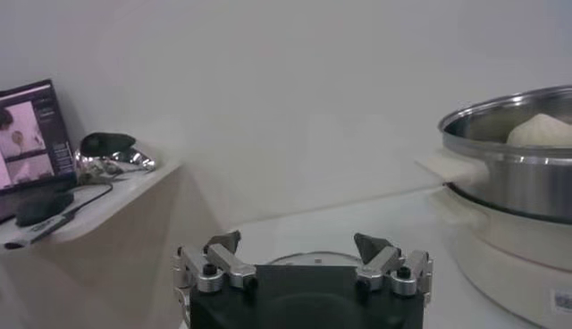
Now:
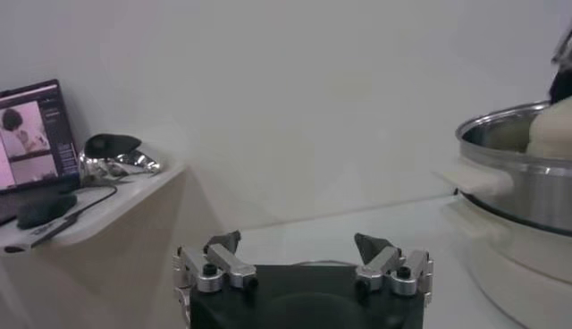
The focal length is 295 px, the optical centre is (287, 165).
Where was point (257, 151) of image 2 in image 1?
[250, 146]
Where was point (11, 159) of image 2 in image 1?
[7, 159]
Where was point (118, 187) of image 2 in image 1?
[114, 184]
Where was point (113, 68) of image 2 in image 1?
[105, 67]
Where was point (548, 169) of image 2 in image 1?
[522, 158]
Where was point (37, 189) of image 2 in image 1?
[34, 189]
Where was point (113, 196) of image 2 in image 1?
[109, 193]
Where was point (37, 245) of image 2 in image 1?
[36, 241]
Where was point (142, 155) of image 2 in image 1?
[137, 152]
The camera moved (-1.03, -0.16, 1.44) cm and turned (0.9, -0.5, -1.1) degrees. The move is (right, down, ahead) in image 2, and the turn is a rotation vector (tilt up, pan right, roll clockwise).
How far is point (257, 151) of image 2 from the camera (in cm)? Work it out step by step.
In image 1: (250, 146)
Lens distortion: small
Without the rotation = (250, 146) rotated by (-0.9, 0.5, 1.1) degrees = (253, 150)
Shift in x = 253 - 257 = -4 px, too small to triangulate
Depth ~ 69.2 cm
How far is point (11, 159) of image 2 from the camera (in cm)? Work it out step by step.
In image 1: (7, 159)
Lens distortion: small
Without the rotation = (7, 159) rotated by (-0.9, 0.5, 1.1) degrees = (12, 158)
Shift in x = 12 - 11 = 1 px, too small to triangulate
Depth ~ 71.2 cm
